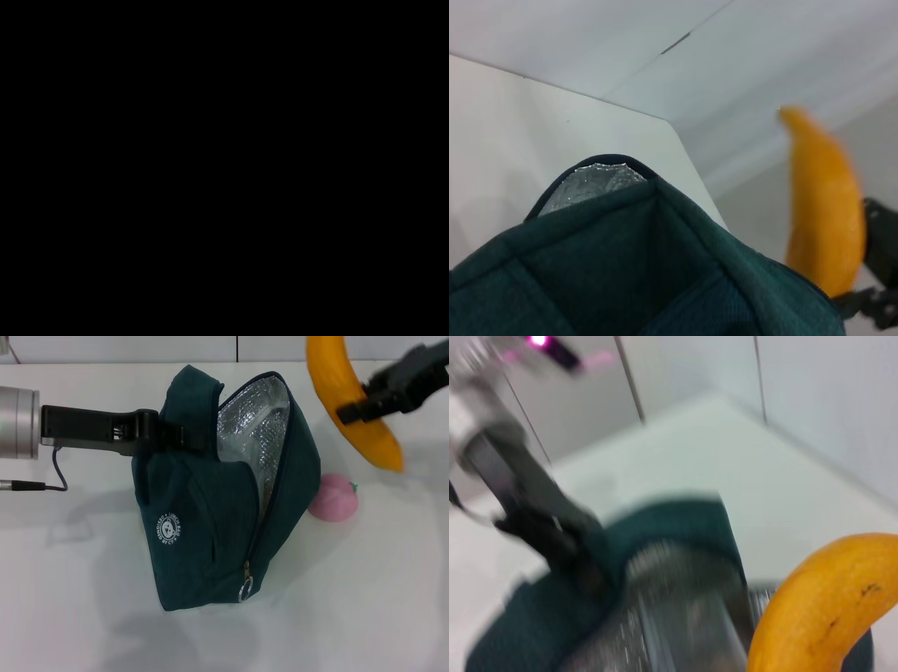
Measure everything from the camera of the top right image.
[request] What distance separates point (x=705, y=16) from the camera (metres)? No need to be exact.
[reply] 0.59
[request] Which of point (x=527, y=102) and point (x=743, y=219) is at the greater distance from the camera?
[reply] point (x=743, y=219)
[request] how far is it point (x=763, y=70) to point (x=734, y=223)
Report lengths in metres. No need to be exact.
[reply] 0.85
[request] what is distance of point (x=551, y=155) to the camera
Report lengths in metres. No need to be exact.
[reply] 0.52
